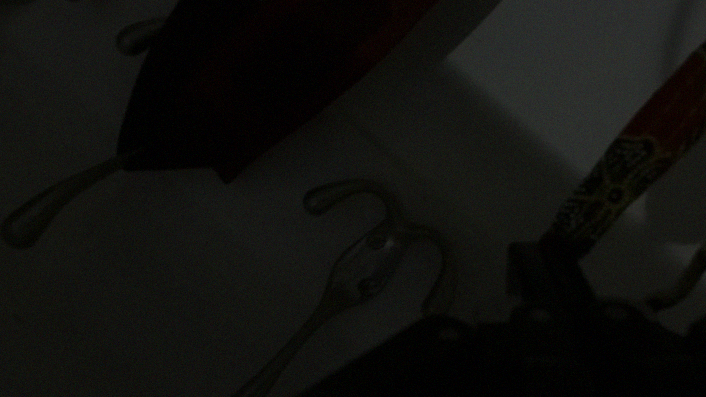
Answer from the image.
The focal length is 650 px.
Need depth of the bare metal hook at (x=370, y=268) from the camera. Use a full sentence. Relative to the camera, the bare metal hook at (x=370, y=268) sits at a depth of 0.254 m.
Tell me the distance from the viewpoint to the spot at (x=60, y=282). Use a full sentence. Seen from the camera, the spot at (x=60, y=282) lies at a depth of 0.273 m.
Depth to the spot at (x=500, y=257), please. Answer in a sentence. The distance from the camera to the spot at (x=500, y=257) comes out to 0.264 m.
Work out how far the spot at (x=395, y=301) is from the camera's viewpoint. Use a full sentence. The range from the camera to the spot at (x=395, y=301) is 0.258 m.
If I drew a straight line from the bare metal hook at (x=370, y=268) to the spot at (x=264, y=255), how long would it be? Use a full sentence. distance from the bare metal hook at (x=370, y=268) to the spot at (x=264, y=255) is roughly 0.045 m
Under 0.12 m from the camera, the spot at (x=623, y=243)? no
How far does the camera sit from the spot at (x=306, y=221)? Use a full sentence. The picture puts the spot at (x=306, y=221) at a depth of 0.268 m.
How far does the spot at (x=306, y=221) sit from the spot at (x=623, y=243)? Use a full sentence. Going straight from the spot at (x=623, y=243) to the spot at (x=306, y=221) covers 0.133 m.
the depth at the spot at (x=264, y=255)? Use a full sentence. Relative to the camera, the spot at (x=264, y=255) sits at a depth of 0.269 m.
